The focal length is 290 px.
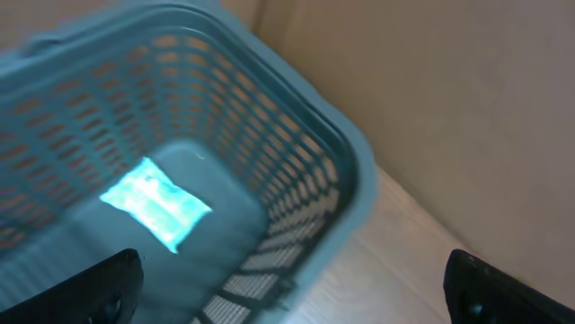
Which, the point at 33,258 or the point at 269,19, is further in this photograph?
the point at 269,19

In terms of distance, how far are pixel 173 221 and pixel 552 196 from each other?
0.57m

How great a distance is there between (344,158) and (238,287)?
0.19 metres

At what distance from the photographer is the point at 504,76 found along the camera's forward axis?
1.274 feet

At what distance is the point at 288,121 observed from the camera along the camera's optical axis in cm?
32.4

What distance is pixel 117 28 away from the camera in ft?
0.85

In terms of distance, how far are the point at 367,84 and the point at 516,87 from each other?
226 millimetres

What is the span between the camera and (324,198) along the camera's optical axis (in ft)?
1.06

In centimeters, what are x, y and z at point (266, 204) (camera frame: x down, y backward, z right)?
(6.7, -47.6, -3.7)

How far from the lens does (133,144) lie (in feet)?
1.35

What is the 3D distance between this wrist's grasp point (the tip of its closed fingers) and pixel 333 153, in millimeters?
220

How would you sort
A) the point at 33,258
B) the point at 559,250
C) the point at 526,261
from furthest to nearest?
the point at 526,261 > the point at 559,250 > the point at 33,258

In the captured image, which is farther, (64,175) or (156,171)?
(156,171)

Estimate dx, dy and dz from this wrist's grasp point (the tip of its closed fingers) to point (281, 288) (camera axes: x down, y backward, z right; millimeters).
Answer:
(62, -127, -5)

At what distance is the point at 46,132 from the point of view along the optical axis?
28.2 cm

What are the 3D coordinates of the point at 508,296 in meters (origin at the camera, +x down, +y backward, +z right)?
(0.030, -0.065, 0.050)

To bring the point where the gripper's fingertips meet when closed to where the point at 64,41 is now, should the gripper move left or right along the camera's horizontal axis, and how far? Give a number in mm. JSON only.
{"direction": "left", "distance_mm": 181}

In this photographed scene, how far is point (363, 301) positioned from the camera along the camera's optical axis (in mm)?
509

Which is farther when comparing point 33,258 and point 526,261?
point 526,261

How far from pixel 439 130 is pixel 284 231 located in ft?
1.06

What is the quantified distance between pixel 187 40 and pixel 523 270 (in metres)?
0.70

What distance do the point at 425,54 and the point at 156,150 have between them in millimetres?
444

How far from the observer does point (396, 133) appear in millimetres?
566

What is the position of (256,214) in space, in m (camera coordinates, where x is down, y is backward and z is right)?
(0.085, -0.485, -0.054)

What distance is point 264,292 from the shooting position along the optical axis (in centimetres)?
24.5

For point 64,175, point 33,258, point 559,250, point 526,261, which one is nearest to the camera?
point 64,175

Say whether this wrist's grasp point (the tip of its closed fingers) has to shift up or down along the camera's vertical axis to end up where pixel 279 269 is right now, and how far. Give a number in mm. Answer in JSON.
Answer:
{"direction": "down", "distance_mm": 63}
